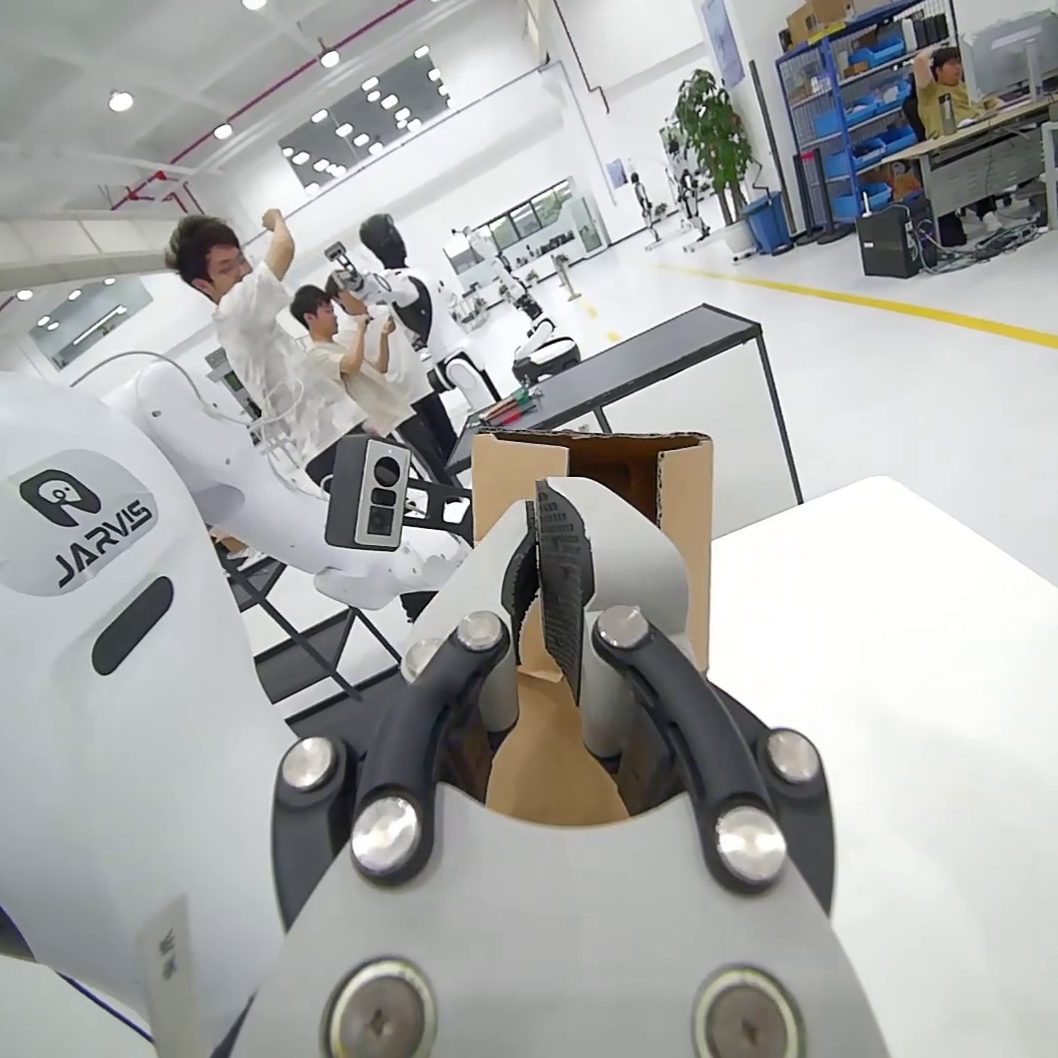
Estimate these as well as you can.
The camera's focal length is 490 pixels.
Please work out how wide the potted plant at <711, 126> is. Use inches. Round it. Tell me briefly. Measured across, the potted plant at <711, 126> comes to 19 inches.
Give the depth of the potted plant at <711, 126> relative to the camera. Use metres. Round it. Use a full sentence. The z-distance from the camera to the potted plant at <711, 126> is 4.36 metres.
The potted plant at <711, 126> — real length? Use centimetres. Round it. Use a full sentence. Based on the photo, the length of the potted plant at <711, 126> is estimated at 114 centimetres.
